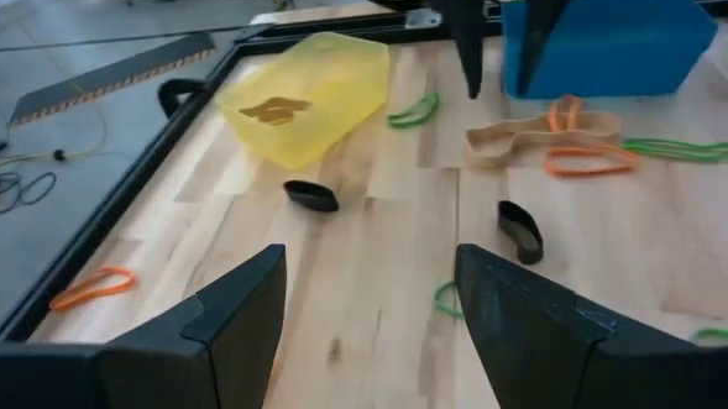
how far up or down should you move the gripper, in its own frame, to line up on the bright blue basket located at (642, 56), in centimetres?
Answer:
up 4.7 cm
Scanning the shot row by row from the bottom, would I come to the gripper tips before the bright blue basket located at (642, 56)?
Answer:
yes
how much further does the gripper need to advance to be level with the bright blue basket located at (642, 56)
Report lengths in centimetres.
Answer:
~32.4 cm
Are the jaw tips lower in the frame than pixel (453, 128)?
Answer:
yes
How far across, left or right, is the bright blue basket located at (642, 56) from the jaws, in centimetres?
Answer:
right 29.6 cm
